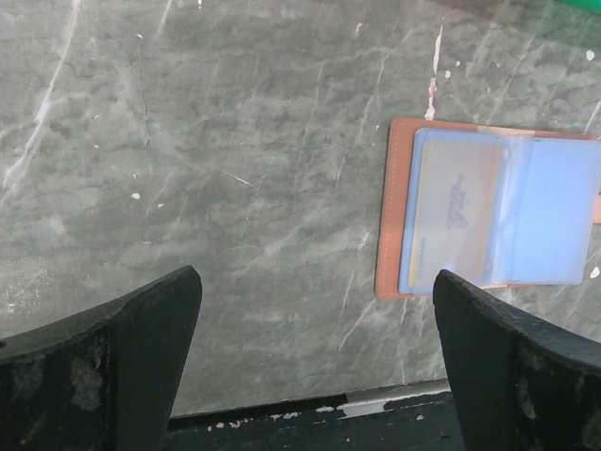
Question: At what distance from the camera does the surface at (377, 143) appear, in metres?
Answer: Somewhere near 0.218 metres.

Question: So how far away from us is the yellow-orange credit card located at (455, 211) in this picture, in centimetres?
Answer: About 23.1 centimetres from the camera.

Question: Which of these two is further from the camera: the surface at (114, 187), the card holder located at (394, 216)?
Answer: The card holder located at (394, 216), it's more distant.

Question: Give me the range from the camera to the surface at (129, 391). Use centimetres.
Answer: Close to 10.0 centimetres.

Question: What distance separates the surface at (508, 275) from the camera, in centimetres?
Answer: That's 25.8 centimetres.

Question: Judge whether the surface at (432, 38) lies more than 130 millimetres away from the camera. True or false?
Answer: True

